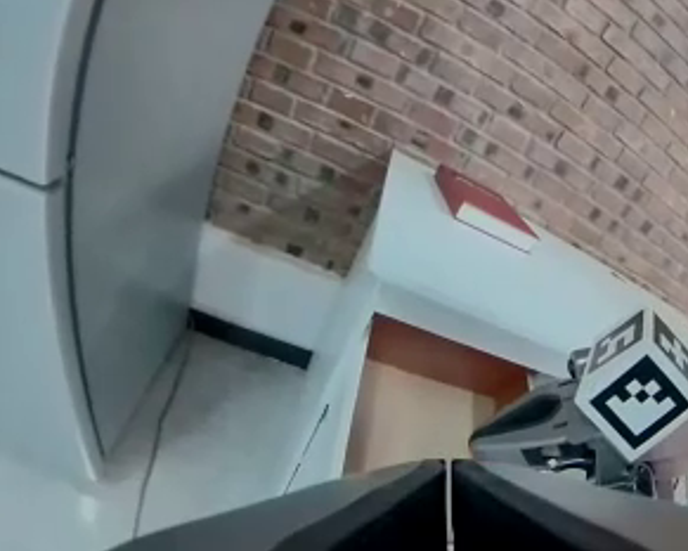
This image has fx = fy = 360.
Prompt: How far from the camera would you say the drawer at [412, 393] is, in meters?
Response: Roughly 0.552 meters.

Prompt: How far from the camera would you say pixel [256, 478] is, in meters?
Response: Roughly 0.847 meters.

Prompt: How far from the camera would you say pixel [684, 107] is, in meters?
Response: Roughly 0.642 meters.

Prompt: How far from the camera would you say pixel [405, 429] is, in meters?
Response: Roughly 0.507 meters.

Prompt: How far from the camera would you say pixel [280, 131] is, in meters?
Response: Roughly 0.872 meters.

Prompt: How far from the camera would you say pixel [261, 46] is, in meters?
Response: Roughly 0.774 meters.

